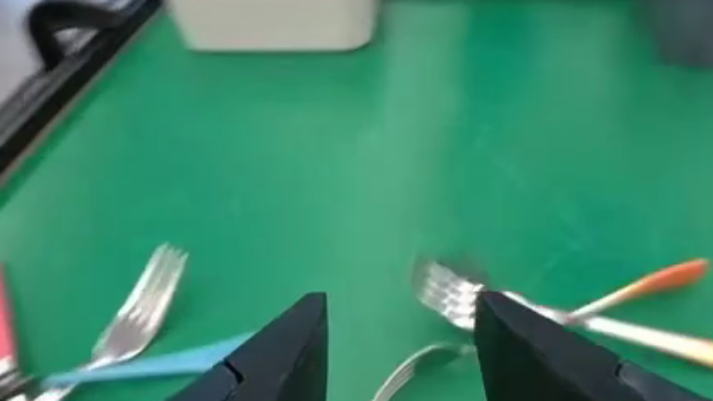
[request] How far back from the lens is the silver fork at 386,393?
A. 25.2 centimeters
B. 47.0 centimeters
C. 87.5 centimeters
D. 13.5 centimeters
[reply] A.
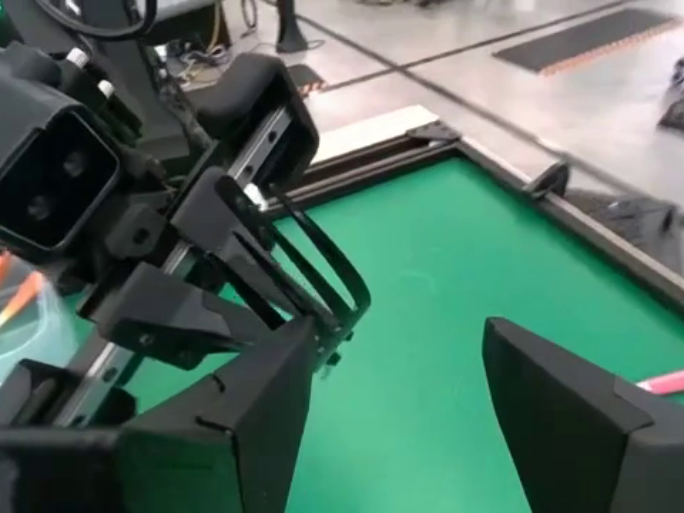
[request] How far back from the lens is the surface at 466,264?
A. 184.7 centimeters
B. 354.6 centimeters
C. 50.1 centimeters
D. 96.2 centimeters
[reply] C.
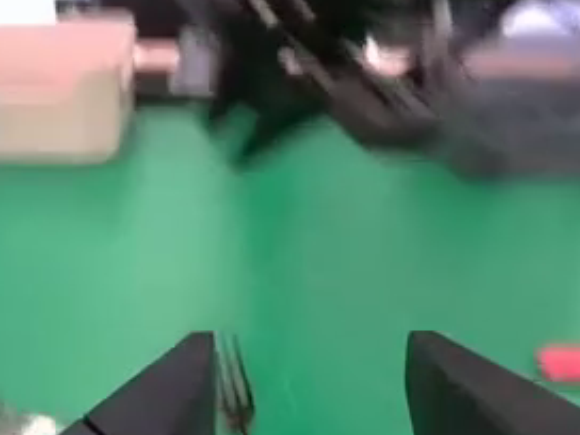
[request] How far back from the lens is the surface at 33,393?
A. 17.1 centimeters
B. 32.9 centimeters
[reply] B.
